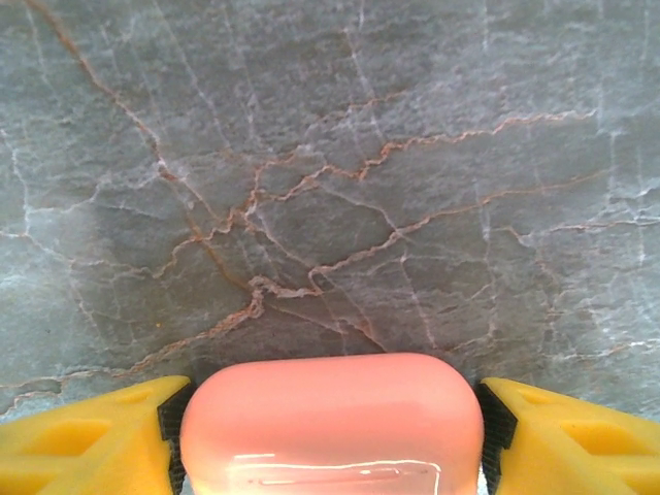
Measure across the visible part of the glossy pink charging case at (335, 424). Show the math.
Actual span ≈ 5.8 cm
Edge pixels: (183, 424), (482, 424)
Span in the image = 482 − 183 = 299 px
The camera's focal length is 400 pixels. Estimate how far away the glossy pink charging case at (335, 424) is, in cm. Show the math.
Distance = focal length × actual span / span in the image = 400 × 5.8 / 299 = 7.8 cm
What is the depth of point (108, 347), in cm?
8.8
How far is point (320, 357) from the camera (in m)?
0.088
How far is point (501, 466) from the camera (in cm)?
8.1
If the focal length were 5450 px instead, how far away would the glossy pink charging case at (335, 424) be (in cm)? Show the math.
Distance = focal length × actual span / span in the image = 5450 × 5.8 / 299 = 105.7 cm
